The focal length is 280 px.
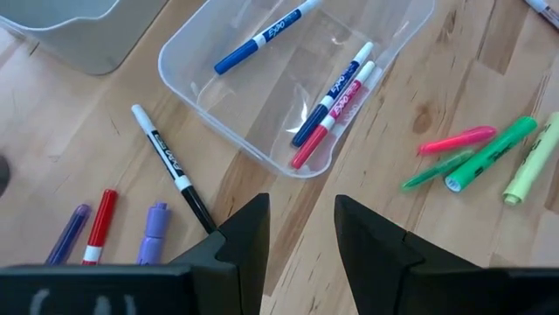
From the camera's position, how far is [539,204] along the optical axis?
0.967 ft

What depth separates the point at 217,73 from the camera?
10.57 inches

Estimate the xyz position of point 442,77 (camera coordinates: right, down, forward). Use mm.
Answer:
(177, -91, 308)

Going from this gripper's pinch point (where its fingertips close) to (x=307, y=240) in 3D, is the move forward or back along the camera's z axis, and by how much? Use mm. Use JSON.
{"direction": "forward", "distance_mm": 150}

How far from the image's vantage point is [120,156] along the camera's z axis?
252mm

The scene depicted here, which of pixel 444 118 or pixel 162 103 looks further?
pixel 444 118

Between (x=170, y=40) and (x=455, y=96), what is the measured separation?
28.9cm

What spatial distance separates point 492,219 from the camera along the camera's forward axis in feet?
0.936

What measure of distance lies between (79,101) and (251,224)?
10.29 inches

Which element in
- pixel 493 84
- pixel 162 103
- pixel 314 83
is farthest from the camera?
pixel 493 84

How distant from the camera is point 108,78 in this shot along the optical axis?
0.865 ft

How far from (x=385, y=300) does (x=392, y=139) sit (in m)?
0.243

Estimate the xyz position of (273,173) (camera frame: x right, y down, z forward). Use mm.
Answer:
(-7, 12, 266)

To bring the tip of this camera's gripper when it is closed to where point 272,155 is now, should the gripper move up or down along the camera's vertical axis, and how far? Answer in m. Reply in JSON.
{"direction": "up", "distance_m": 0.024}

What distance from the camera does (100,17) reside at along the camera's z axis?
21.1 cm

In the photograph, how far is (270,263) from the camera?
25.2cm

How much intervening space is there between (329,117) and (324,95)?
3.2cm

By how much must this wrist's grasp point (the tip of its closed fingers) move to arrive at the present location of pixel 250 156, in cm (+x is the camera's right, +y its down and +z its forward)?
(-4.0, -2.3, 15.7)

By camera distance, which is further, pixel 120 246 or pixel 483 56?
pixel 483 56

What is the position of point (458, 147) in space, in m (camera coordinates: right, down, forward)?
(0.182, -0.014, 0.290)

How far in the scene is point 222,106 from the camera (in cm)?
27.2

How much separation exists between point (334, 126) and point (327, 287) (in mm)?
148

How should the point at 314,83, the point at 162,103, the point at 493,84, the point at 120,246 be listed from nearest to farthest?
the point at 120,246, the point at 162,103, the point at 314,83, the point at 493,84

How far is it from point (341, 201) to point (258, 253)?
3.9cm

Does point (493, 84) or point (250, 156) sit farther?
point (493, 84)

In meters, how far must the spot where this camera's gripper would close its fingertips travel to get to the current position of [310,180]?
0.161

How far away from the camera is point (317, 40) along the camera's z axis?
0.975 feet
